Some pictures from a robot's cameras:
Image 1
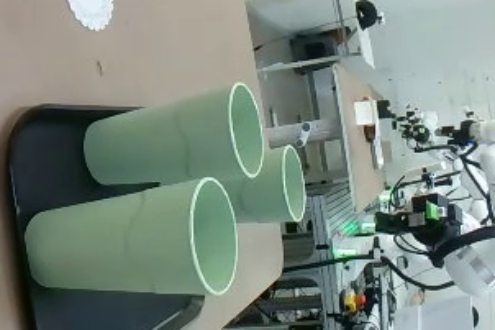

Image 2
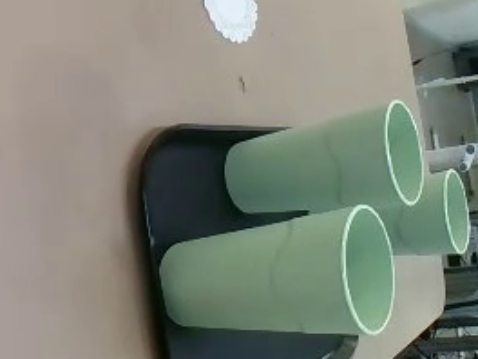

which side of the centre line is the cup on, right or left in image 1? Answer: Left.
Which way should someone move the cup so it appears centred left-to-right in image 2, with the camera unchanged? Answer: Left.
